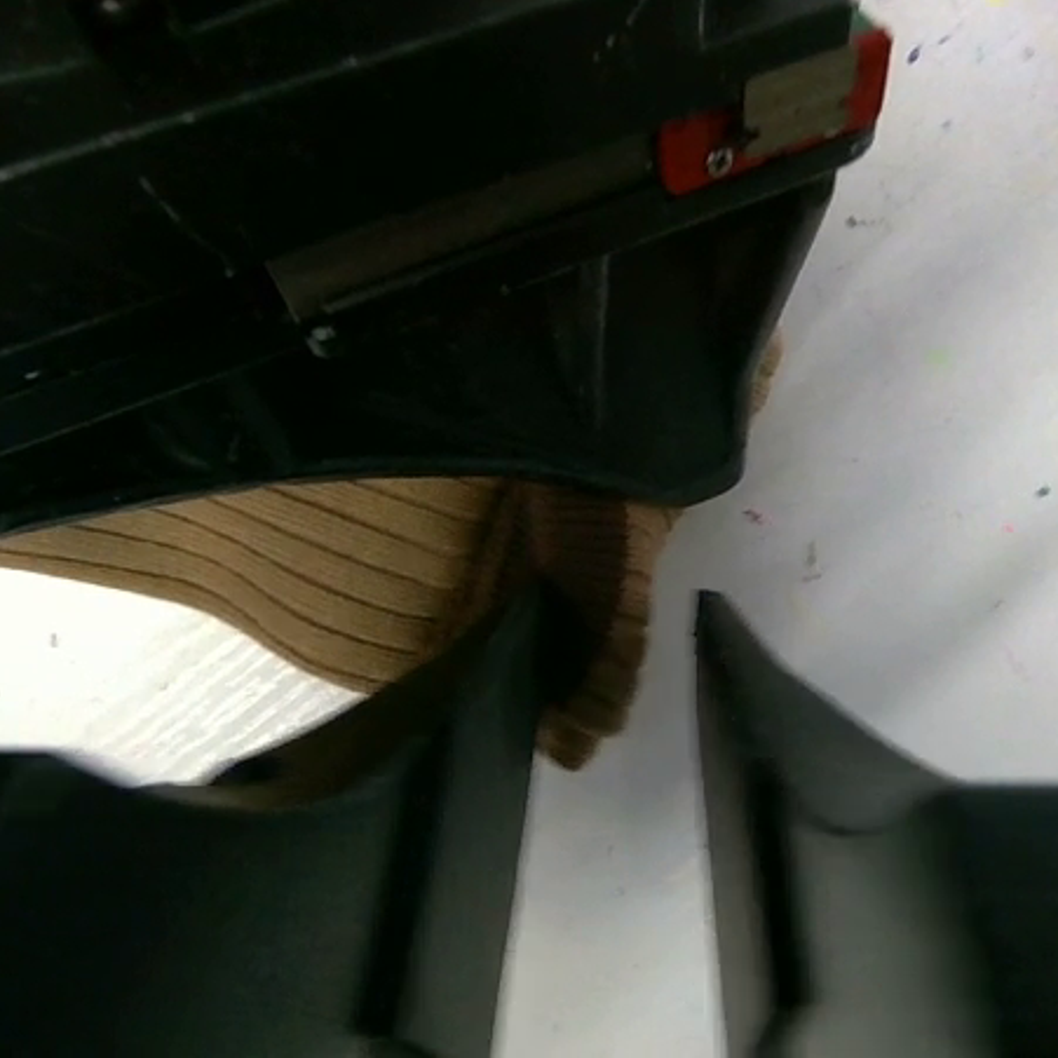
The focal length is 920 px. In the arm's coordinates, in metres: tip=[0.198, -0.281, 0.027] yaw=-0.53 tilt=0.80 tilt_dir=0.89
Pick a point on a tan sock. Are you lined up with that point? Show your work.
Tan sock: at (599, 674)
Going straight down, the gripper lands at: (616, 610)
Error right in the picture: about -0.003 m
Error up in the picture: about -0.009 m
Picture right, in the arm's axes = (cos(yaw), sin(yaw)) = (cos(-0.53), sin(-0.53)) = (0.863, -0.506)
Picture up, in the arm's axes = (-sin(yaw), cos(yaw)) = (0.506, 0.863)
Move = error right * picture right + error up * picture up = -0.003 * (0.863, -0.506) + (-0.009) * (0.506, 0.863) = (-0.007, -0.006) m
New position = tip + move = (0.198, -0.281) + (-0.007, -0.006) = (0.191, -0.287) m
Length of the move = sqrt((-0.007)^2 + (-0.006)^2) = 0.009 m
Lined up (within 0.02 m)? 0.009 < 0.02, so yes
